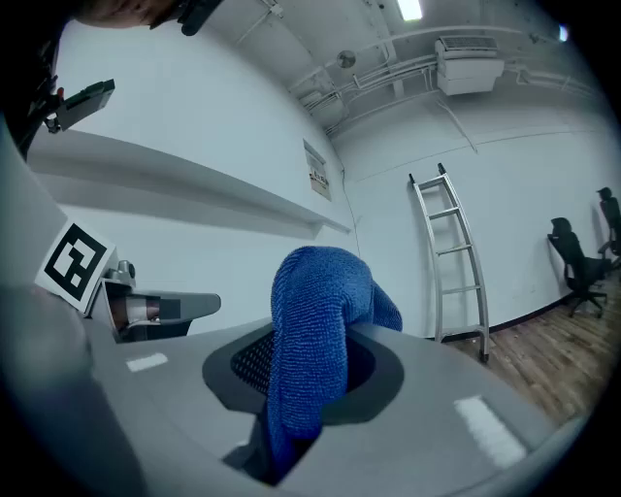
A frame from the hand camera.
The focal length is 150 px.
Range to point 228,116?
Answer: approx. 0.538m
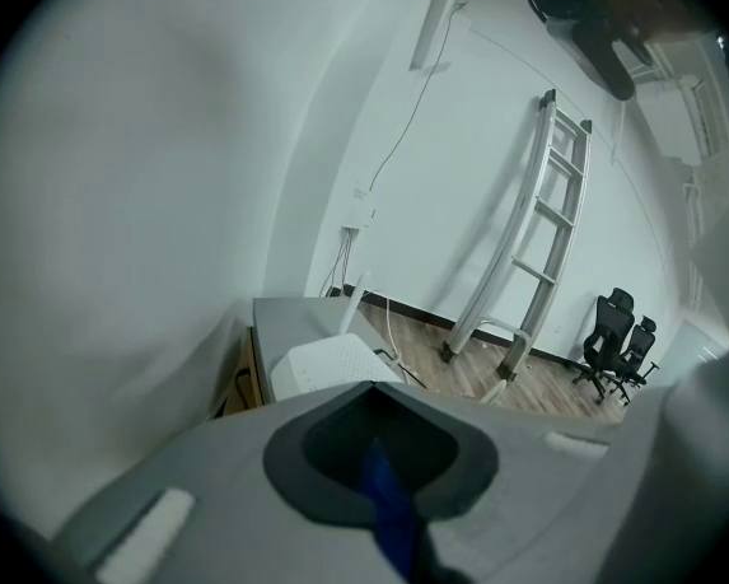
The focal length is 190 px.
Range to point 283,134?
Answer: approx. 0.291m
